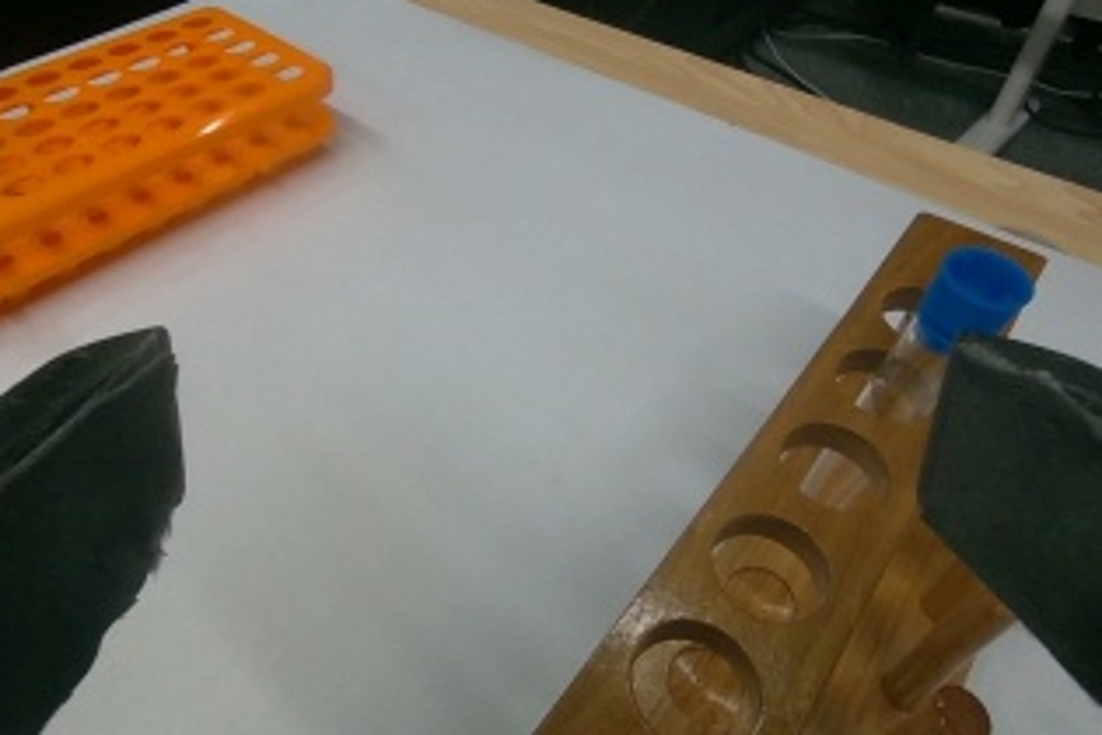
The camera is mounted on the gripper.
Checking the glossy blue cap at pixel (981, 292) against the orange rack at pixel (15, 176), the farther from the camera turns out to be the orange rack.
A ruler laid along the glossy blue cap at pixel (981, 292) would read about 22 mm.
